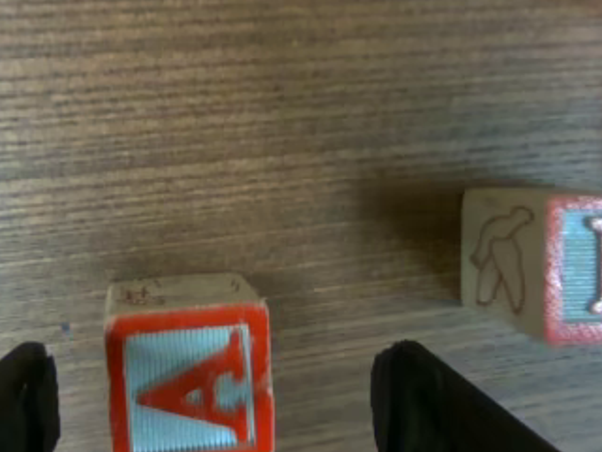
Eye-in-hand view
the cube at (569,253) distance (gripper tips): 7.5 centimetres
